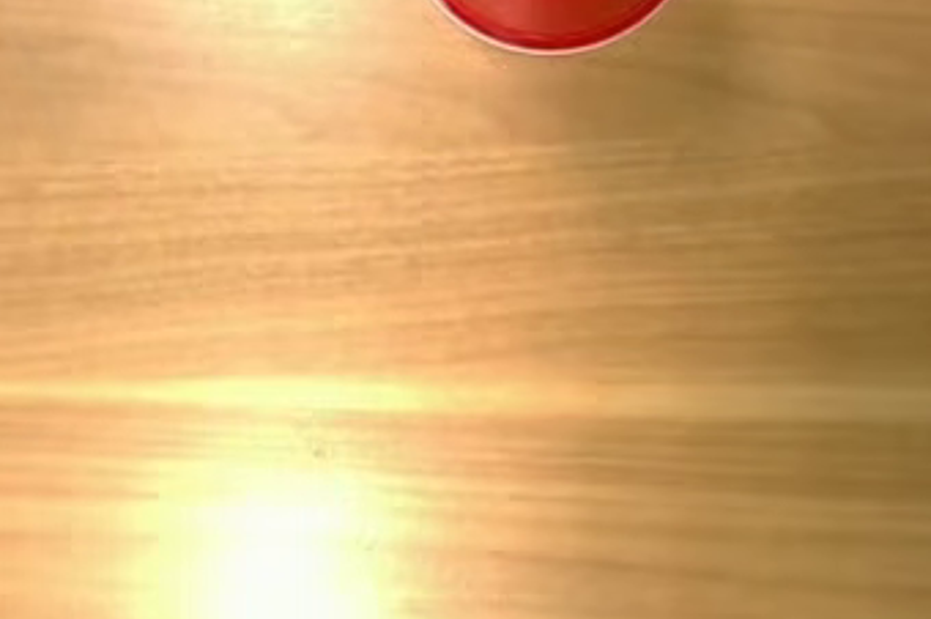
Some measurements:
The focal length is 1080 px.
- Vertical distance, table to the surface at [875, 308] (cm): 0.0
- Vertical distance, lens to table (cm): 34.3
